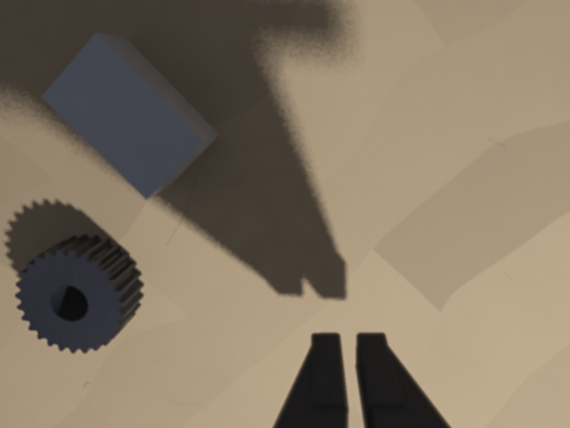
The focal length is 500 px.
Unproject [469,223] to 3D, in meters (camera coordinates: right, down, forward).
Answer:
(0.050, 0.003, 0.134)

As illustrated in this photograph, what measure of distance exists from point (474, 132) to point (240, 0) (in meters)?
0.069

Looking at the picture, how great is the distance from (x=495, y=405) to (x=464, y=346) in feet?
0.071

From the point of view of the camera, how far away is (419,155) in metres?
0.130

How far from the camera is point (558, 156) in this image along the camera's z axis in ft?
0.413

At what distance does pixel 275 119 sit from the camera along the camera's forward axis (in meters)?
0.133

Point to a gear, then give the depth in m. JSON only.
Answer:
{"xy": [68, 305], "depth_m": 0.148}

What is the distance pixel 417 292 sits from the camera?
5.55 inches

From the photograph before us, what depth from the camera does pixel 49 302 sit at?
141mm

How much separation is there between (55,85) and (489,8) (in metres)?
0.107

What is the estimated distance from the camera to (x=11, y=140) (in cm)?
14.4

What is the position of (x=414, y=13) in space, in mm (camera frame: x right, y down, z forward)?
(32, -49, 121)

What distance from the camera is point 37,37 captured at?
13.5 cm

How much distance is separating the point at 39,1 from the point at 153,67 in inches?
1.34

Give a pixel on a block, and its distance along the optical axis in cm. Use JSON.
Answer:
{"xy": [130, 113], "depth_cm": 12.2}

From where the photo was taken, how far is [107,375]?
162 millimetres
